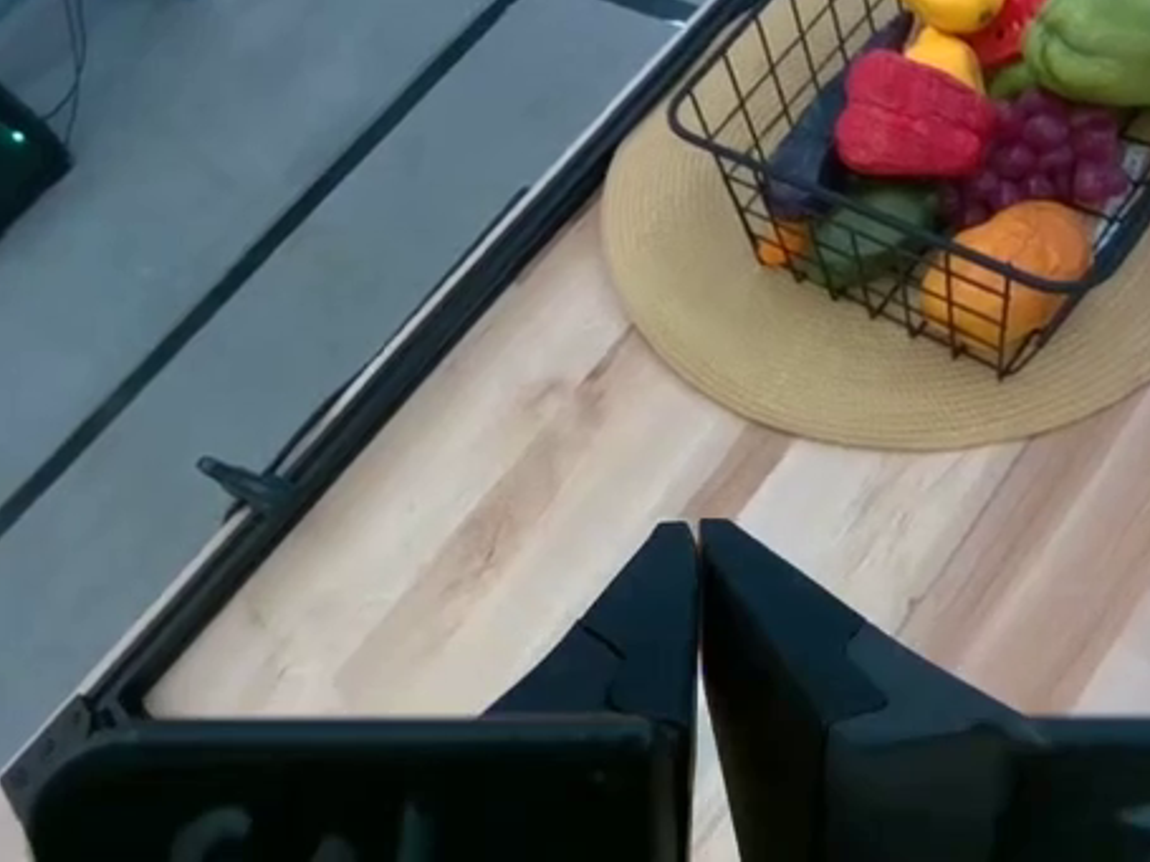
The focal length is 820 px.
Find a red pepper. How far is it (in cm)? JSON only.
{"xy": [918, 120], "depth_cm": 40.7}
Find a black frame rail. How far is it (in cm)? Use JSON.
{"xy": [104, 709], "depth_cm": 46.8}
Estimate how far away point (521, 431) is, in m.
0.50
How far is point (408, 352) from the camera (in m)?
0.54
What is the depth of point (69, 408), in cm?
191.3
